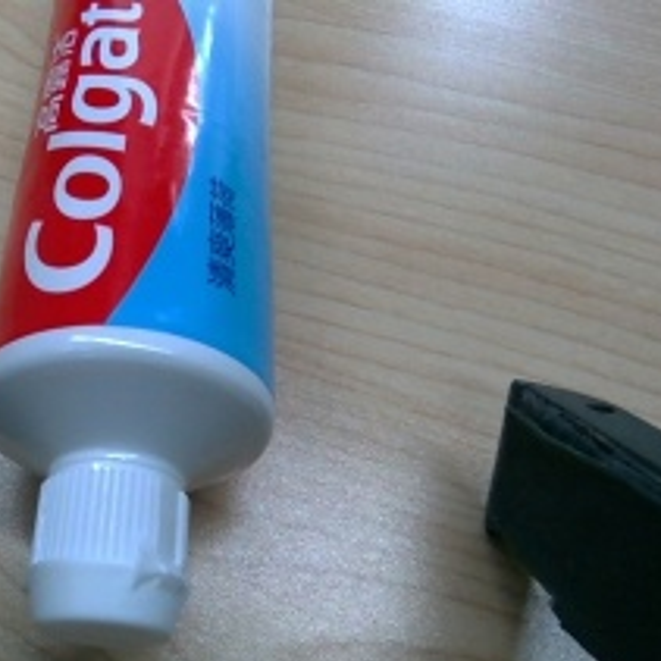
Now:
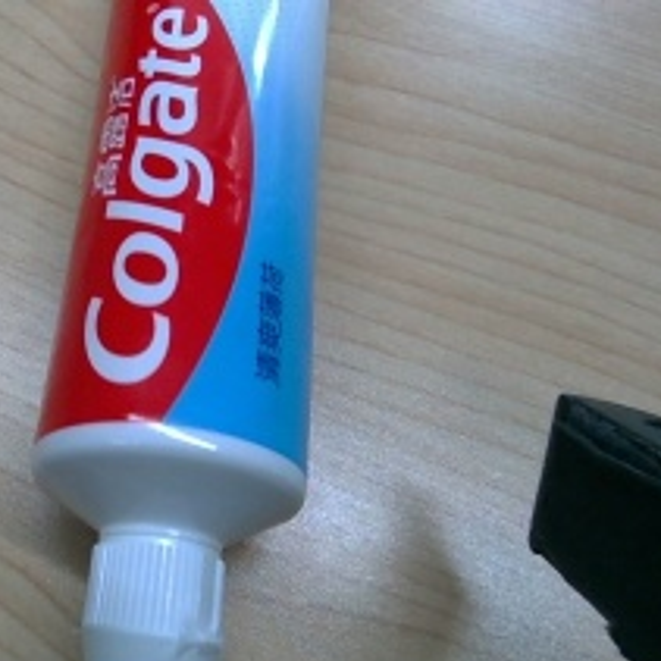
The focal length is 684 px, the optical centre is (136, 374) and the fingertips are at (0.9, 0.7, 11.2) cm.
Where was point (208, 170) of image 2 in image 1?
[151, 96]
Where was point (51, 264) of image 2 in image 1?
[2, 236]
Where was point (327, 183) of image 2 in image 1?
[282, 147]
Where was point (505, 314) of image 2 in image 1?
[476, 263]
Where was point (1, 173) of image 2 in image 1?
out of view
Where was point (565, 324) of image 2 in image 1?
[538, 270]
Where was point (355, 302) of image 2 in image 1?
[319, 258]
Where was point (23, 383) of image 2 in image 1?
out of view
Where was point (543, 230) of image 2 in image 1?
[507, 184]
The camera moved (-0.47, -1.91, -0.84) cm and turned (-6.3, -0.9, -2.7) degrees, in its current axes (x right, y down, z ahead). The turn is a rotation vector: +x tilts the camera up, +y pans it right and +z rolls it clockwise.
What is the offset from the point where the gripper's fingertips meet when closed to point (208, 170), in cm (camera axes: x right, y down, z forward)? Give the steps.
In image 1: (151, 96)
Lens distortion: small
Without the rotation = (151, 96) rotated by (6.3, 0.9, 2.7) degrees = (178, 5)
Disparity in y = 5 - 170 = -165 px
Pixels from centre = 5 - 374 = -369 px
Depth = (focal length · move down - pixels from centre · move ahead) / disparity = (684 · (-1.91) - (-369) · (-0.84)) / (-165) = (-1306.44 - 309.96) / (-165) = -1616.4 / (-165) = 9.8 cm
Right of the camera = (x - centre x) · depth / focal length = (208 - 136) · 9.8 / 684 = 1.0 cm
Down from the camera = (y - centre y) · depth / focal length = (170 - 374) · 9.8 / 684 = -2.9 cm
Offset = (right, down, depth) - fingertips = (1.0, -2.9, 9.8) - (0.9, 0.7, 11.2) = (0.1, -3.6, -1.4) cm
Between the fingers? no
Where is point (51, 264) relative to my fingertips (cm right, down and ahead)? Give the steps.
In image 1: (2, 236)
Lens distortion: small
Without the rotation = (2, 236) rotated by (6.3, 0.9, 2.7) degrees = (18, 150)
Disparity in y = 150 - 264 = -114 px
Pixels from centre = 150 - 374 = -224 px
Depth = (focal length · move down - pixels from centre · move ahead) / disparity = (684 · (-1.91) - (-224) · (-0.84)) / (-114) = (-1306.44 - 188.16) / (-114) = -1494.6 / (-114) = 13.1 cm
Right of the camera = (x - centre x) · depth / focal length = (51 - 136) · 13.1 / 684 = -1.6 cm
Down from the camera = (y - centre y) · depth / focal length = (264 - 374) · 13.1 / 684 = -2.1 cm
Offset = (right, down, depth) - fingertips = (-1.6, -2.1, 13.1) - (0.9, 0.7, 11.2) = (-2.5, -2.8, 1.9) cm
Between the fingers? no
